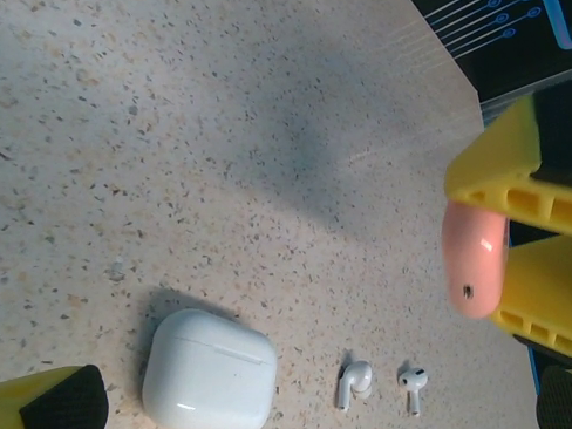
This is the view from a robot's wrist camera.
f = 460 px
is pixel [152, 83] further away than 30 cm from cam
No.

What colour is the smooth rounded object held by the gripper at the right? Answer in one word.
Pink

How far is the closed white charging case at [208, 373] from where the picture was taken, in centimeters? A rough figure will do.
About 17 cm from the camera.

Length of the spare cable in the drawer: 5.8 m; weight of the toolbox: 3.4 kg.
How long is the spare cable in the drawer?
The spare cable in the drawer is 5.8 m long.

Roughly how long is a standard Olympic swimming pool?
About 50 metres

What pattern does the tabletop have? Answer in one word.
Speckled

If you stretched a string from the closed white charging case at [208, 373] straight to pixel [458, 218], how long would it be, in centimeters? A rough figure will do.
It comes to 11 cm.

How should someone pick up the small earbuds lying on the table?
Gently, by their stems

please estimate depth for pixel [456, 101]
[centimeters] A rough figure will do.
Roughly 65 cm.

